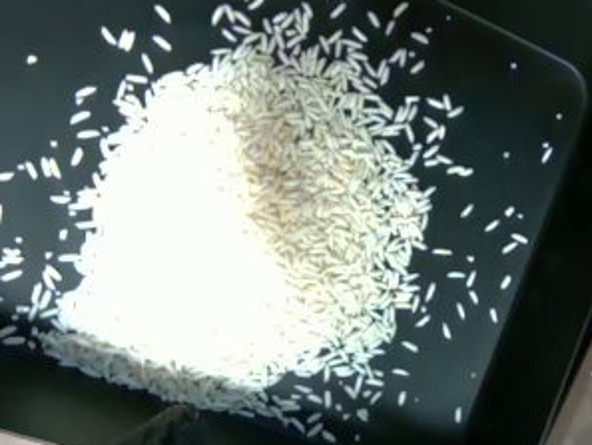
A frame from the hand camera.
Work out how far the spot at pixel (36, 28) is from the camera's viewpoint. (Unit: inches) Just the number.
8.9
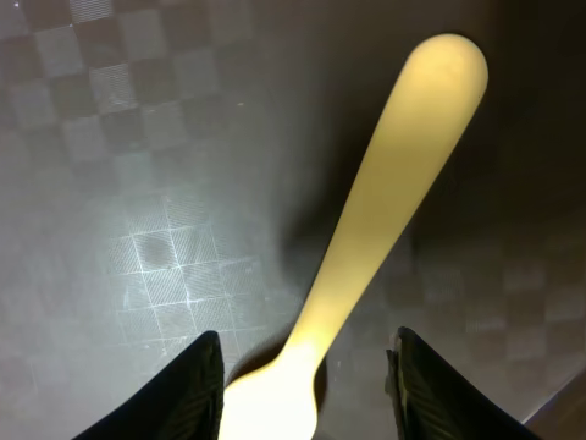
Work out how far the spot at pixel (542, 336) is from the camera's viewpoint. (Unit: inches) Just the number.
5.1
